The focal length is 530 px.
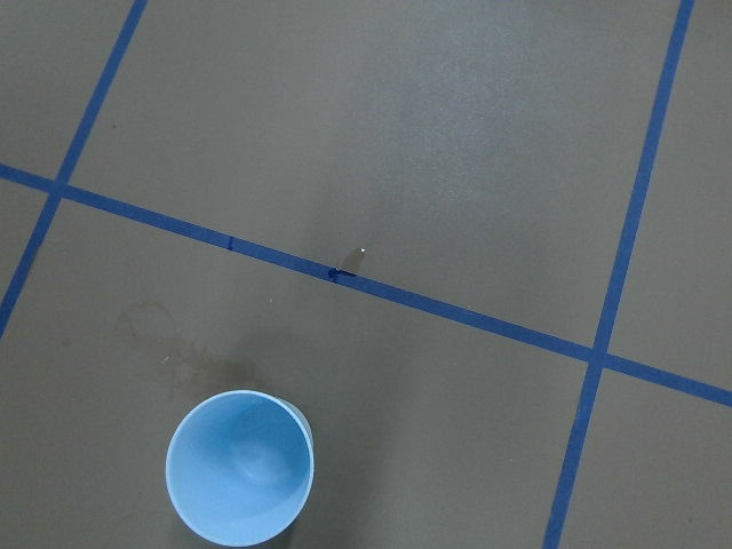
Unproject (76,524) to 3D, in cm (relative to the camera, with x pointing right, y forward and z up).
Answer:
(-19.2, 34.7, -16.7)

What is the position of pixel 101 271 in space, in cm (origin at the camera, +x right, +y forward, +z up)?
(-18.7, 37.3, 0.1)

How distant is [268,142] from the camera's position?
0.386m

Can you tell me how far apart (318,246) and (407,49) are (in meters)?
0.164

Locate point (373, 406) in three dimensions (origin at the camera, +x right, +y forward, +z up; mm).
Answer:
(5, 357, -91)

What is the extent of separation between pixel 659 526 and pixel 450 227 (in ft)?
0.788

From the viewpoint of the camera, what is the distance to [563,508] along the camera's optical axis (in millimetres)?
345

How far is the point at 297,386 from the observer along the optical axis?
0.360m

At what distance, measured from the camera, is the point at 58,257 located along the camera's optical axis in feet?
1.229

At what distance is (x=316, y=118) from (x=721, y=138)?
0.295m

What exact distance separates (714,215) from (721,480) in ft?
0.593

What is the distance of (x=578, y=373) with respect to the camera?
358mm

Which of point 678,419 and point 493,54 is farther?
point 493,54

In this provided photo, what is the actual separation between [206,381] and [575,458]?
25.3cm

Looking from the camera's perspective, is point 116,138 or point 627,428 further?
point 116,138

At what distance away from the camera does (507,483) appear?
13.70 inches

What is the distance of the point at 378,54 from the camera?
15.57 inches

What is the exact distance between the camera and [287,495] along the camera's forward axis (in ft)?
1.052

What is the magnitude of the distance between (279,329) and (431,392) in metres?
0.113

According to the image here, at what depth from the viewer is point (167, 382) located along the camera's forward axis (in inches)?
14.21

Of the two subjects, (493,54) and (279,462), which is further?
(493,54)
